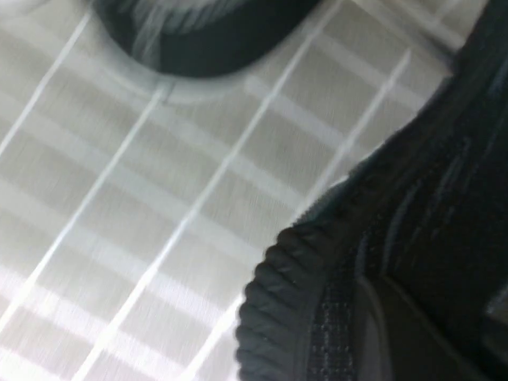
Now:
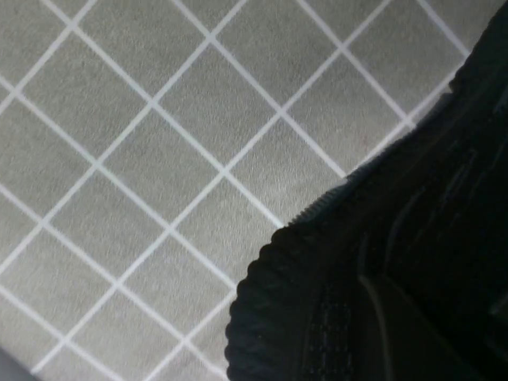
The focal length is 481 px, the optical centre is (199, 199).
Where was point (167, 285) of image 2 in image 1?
out of view
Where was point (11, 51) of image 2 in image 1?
out of view
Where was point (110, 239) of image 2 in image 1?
out of view
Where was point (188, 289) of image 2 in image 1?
out of view
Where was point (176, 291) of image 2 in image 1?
out of view
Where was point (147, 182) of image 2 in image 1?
out of view
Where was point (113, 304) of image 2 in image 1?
out of view
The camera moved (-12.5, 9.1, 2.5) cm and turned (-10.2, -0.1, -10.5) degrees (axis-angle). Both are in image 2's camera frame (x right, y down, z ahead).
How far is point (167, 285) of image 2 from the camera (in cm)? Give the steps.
Same point in image 1: out of view, so can't triangulate
Estimated depth: about 24.7 cm
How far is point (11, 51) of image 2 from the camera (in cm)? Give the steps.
Same point in image 1: out of view, so can't triangulate
Estimated depth: about 22.2 cm
